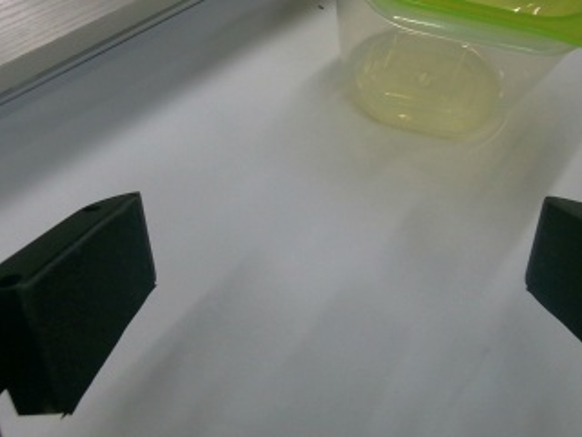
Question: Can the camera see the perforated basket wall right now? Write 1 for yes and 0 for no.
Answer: 0

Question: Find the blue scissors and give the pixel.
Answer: not in frame

